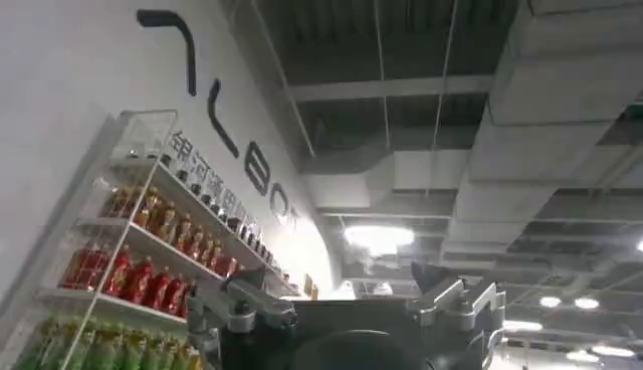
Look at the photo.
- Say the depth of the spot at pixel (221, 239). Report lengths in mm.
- Estimated at 2448 mm.
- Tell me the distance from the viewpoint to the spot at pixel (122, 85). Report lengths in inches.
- Around 74.8 in.
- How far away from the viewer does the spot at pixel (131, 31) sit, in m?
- Roughly 1.950 m from the viewpoint.
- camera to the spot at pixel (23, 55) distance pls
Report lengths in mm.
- I'd estimate 1417 mm.
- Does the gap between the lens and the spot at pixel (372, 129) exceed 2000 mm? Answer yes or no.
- yes
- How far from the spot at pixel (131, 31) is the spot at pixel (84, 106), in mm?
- It's about 579 mm.
